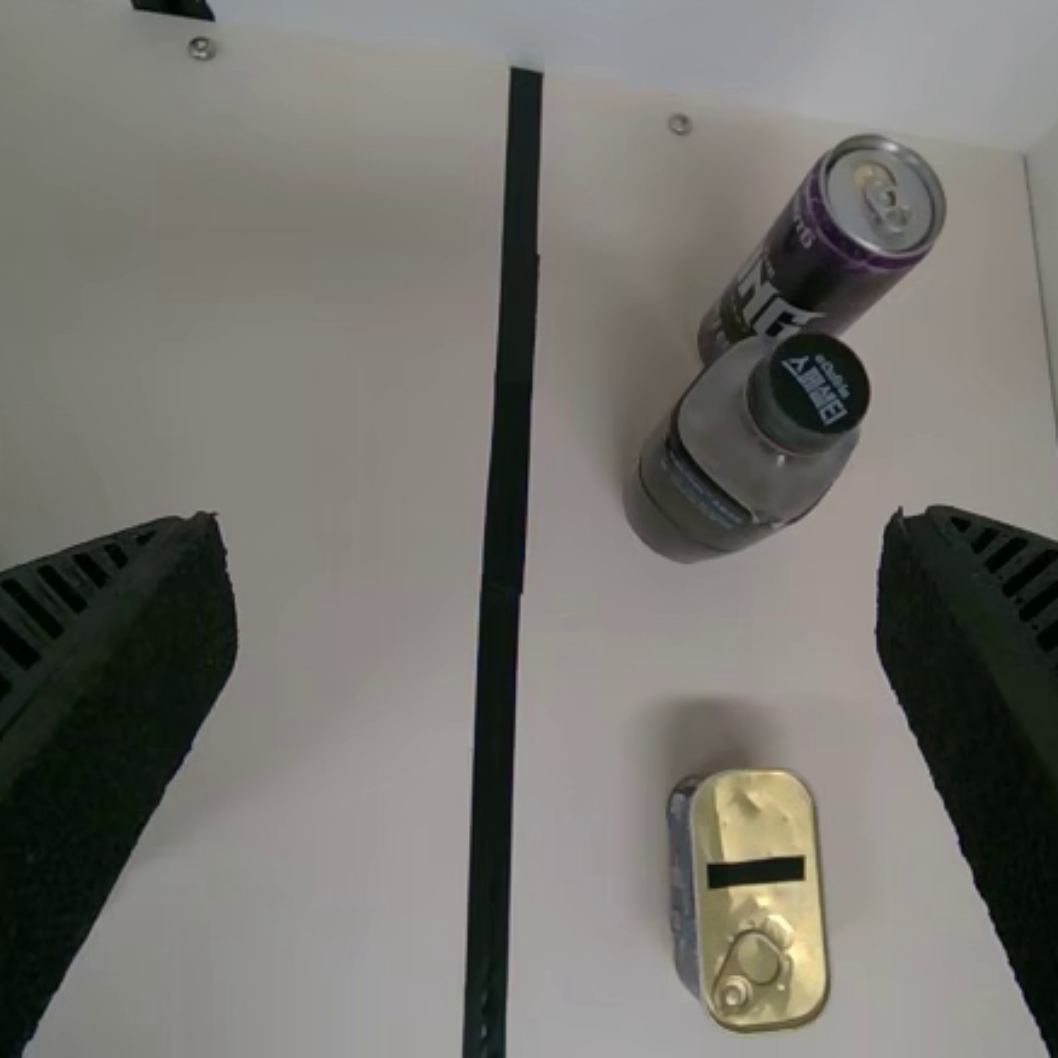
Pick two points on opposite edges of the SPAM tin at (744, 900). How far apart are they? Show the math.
Real size ≈ 6.2 cm
Opposite edges: (675, 907), (822, 894)
Size in pixels = √((822 − 675)² + (907 − 894)²) = 148 px
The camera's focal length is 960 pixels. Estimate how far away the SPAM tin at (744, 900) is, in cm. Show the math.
Depth = focal length × real size / size in pixels = 960 × 6.2 / 148 = 40.2 cm
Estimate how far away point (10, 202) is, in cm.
44.3
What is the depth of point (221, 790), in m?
0.396
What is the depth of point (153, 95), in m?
0.474
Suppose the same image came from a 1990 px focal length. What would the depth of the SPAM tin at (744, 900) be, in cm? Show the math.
Depth = focal length × real size / size in pixels = 1990 × 6.2 / 148 = 83.4 cm
